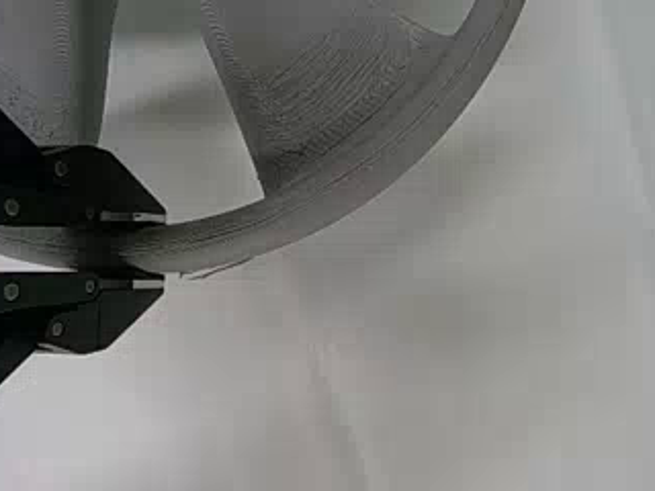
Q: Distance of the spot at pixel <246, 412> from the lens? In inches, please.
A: 11.1
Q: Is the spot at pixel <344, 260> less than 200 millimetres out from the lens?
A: no
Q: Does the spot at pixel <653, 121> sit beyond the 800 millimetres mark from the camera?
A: no
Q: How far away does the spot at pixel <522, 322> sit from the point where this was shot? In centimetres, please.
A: 32.1
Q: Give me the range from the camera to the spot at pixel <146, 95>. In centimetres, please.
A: 28.0
